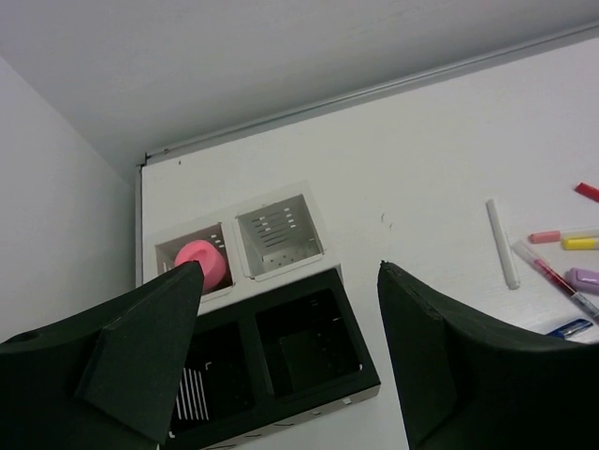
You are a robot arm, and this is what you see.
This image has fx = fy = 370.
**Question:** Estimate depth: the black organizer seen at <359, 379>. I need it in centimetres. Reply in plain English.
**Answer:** The black organizer seen at <359, 379> has a depth from the camera of 29.5 centimetres.

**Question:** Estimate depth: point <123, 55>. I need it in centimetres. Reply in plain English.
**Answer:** Point <123, 55> has a depth from the camera of 53.3 centimetres.

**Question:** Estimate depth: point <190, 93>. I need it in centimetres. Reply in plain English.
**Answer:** Point <190, 93> has a depth from the camera of 60.8 centimetres.

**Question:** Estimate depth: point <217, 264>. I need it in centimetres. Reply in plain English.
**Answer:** Point <217, 264> has a depth from the camera of 35.3 centimetres.

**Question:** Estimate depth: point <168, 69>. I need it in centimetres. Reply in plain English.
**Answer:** Point <168, 69> has a depth from the camera of 56.6 centimetres.

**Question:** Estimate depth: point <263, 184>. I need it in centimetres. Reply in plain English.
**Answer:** Point <263, 184> has a depth from the camera of 56.9 centimetres.

